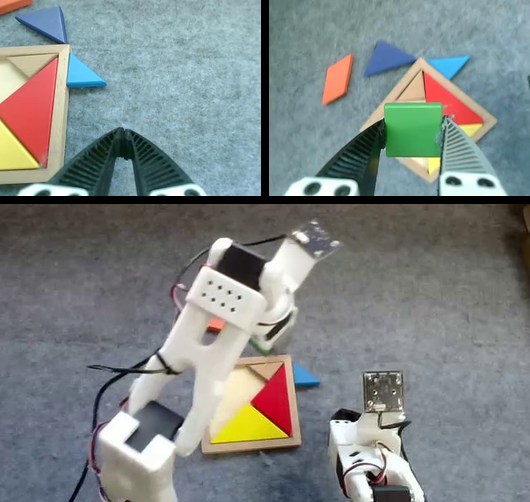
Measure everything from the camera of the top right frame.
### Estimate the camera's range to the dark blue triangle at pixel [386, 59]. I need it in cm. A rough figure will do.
Depth: 21 cm.

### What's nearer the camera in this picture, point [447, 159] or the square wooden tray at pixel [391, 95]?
The nearer one is point [447, 159].

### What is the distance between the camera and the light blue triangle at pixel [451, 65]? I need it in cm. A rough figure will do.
About 20 cm from the camera.

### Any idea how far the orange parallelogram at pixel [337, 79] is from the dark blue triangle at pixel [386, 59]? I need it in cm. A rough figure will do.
Straight line: 6 cm.

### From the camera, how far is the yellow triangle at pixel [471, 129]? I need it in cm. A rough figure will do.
Approximately 22 cm.

